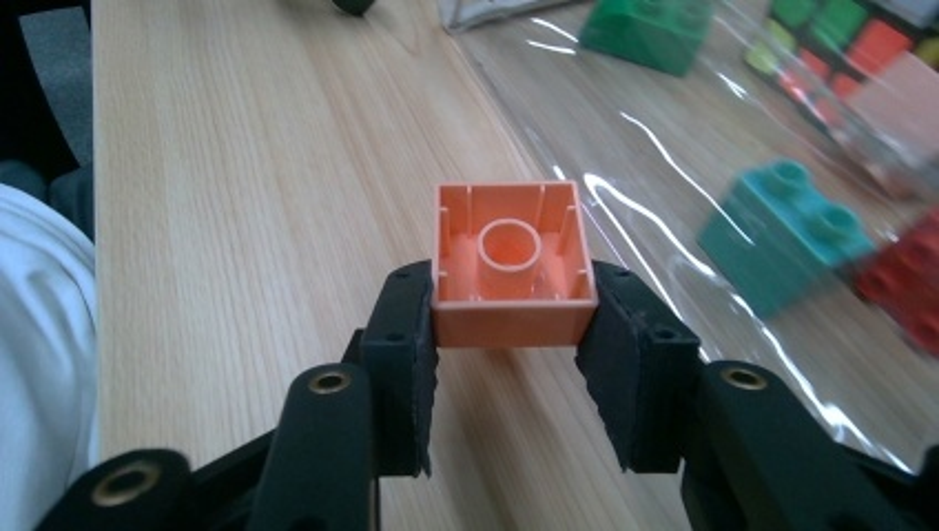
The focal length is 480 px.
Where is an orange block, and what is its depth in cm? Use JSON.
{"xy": [512, 271], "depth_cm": 9.3}
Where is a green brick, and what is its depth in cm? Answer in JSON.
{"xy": [649, 32], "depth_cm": 18.4}
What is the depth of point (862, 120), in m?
0.150
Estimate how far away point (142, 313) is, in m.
0.136
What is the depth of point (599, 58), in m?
0.199
